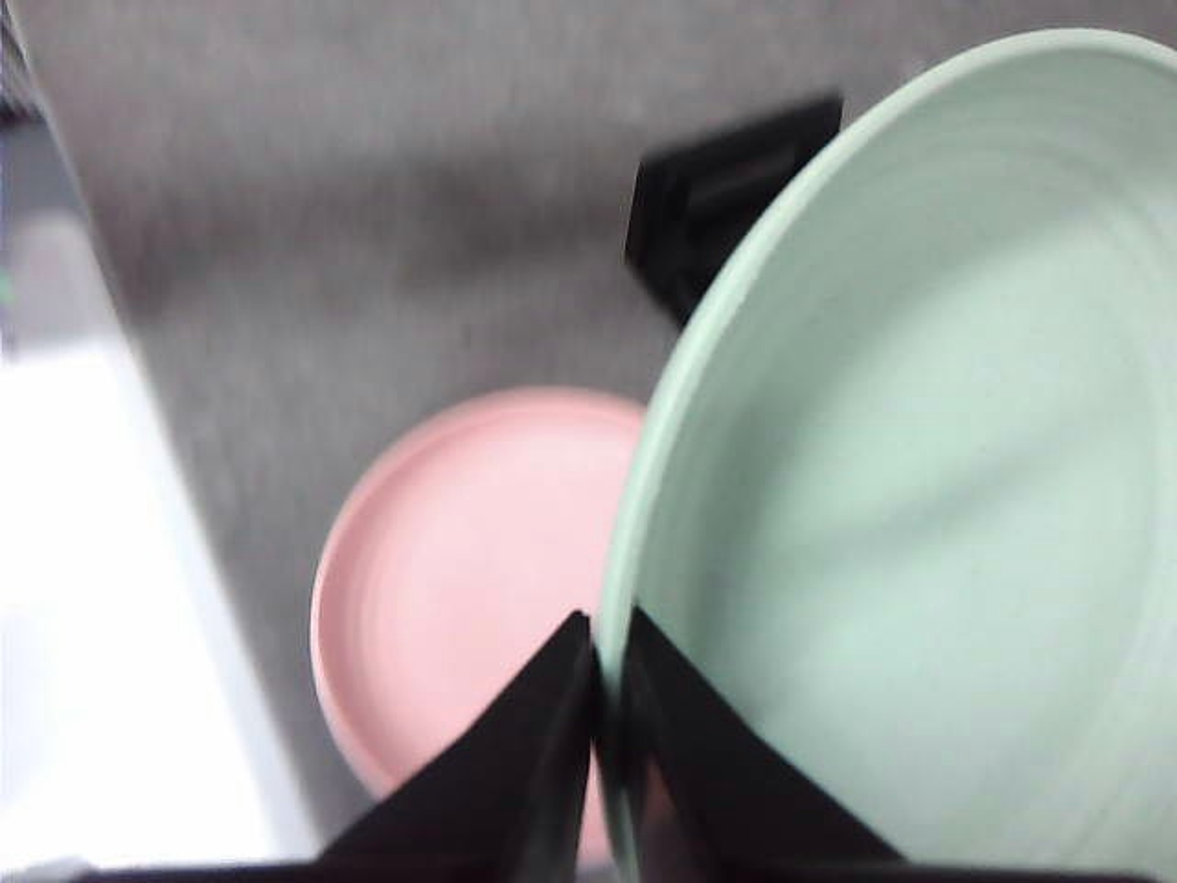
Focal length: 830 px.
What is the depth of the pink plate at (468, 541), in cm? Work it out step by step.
Real size ≈ 20.2 cm
Edge pixels: (318, 688), (632, 403)
Size in the image = √((632 - 318)² + (688 - 403)²) = 424 px
Depth = focal length × real size / size in the image = 830 × 20.2 / 424 = 39.5 cm
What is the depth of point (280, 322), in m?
0.446
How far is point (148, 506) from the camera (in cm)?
39.4
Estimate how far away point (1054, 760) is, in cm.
19.2
